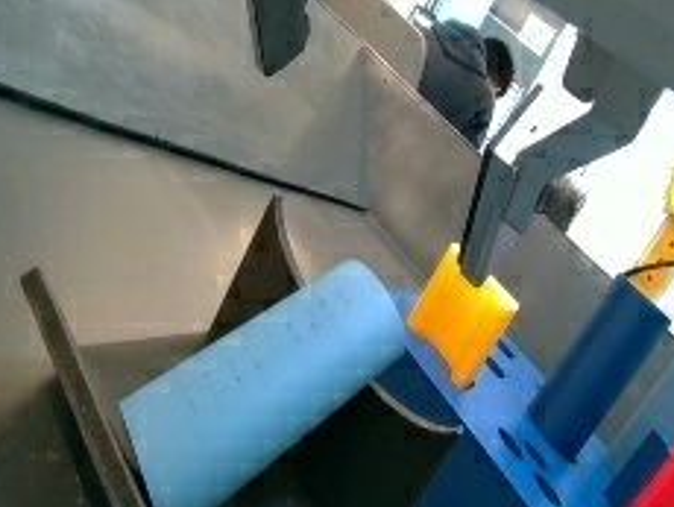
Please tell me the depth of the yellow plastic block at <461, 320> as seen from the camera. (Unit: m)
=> 0.297
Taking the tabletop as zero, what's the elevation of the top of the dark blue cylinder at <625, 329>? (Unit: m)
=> 0.142
